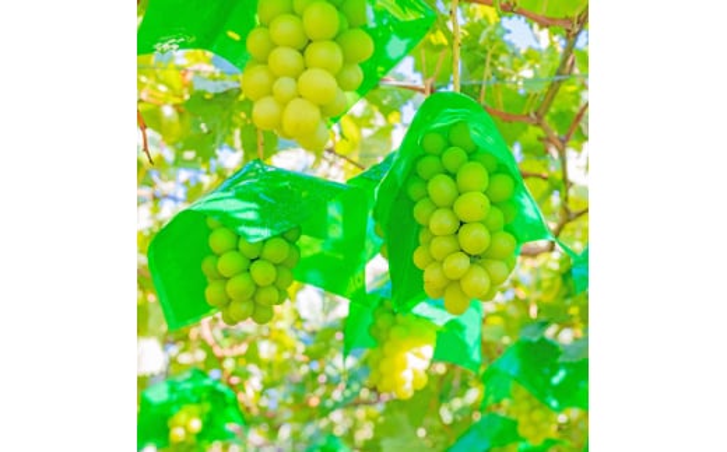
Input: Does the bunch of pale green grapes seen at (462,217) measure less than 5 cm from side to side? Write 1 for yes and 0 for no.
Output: 0
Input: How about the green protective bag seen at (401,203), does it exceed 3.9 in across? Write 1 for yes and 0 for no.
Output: 1
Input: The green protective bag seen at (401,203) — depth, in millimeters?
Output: 1435 mm
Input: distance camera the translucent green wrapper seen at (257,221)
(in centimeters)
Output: 147.8 cm
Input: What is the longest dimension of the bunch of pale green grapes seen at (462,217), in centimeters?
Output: 19.0 cm
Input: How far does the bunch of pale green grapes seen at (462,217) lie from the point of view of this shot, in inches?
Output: 52.7 in
